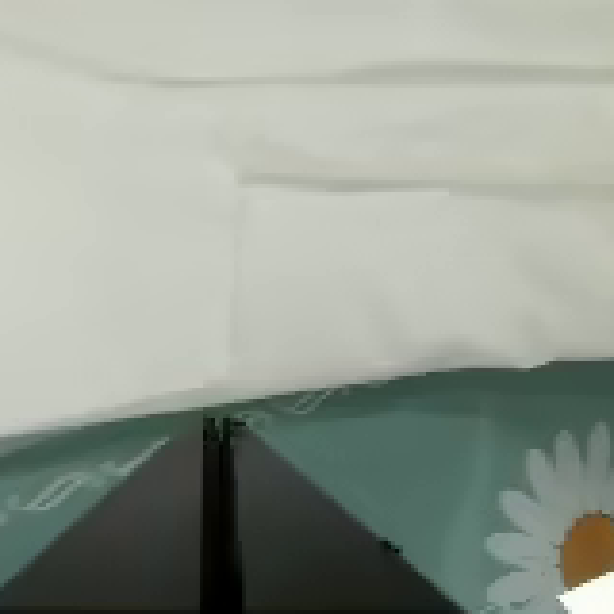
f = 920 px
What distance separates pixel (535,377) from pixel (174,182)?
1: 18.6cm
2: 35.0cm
1

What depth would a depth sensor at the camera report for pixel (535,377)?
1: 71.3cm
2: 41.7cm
2

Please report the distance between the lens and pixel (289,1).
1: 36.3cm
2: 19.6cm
1

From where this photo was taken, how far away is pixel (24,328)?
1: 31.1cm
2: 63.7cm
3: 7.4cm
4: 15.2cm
1

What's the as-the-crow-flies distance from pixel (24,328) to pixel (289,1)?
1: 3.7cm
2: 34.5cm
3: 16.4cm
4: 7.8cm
3

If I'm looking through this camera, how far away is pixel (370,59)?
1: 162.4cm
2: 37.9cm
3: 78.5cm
2

